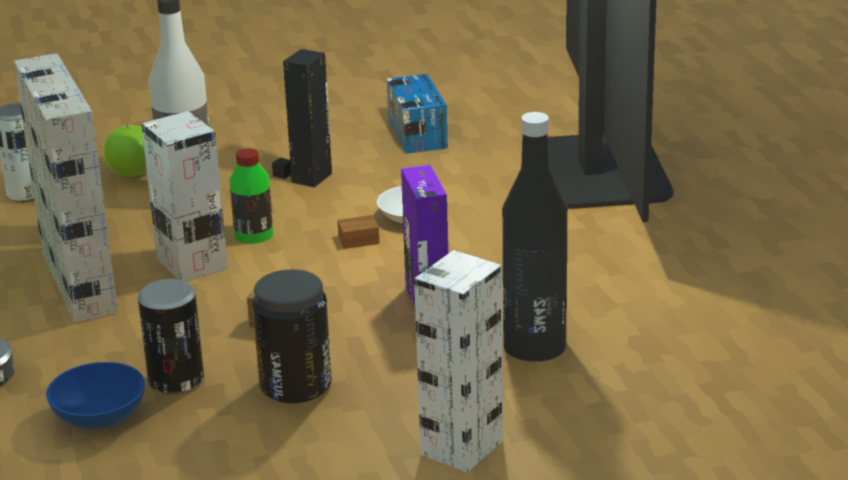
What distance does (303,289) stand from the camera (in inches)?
78.61

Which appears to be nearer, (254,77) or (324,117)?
(324,117)

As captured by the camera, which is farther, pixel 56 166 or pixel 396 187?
pixel 396 187

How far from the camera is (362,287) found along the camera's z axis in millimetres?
2271

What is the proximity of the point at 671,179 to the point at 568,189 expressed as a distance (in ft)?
0.512

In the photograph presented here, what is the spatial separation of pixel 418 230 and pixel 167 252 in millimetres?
373

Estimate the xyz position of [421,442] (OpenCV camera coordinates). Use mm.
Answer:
(-3, 221, 1932)

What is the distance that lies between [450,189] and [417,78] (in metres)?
0.249

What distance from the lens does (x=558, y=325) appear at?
2091mm

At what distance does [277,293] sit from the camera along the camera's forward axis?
1.990 m

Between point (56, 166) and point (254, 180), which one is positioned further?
point (254, 180)

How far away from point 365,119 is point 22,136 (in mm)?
541

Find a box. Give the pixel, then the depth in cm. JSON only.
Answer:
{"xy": [417, 113], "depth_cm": 259.0}

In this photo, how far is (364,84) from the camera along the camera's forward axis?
2848 millimetres

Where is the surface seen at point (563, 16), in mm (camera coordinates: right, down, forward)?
(244, -390, 3086)

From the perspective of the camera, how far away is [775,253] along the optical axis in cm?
231.8

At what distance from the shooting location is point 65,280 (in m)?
2.208

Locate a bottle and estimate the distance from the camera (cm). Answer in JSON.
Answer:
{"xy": [534, 253], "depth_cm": 203.3}

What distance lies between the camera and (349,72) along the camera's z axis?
9.494ft
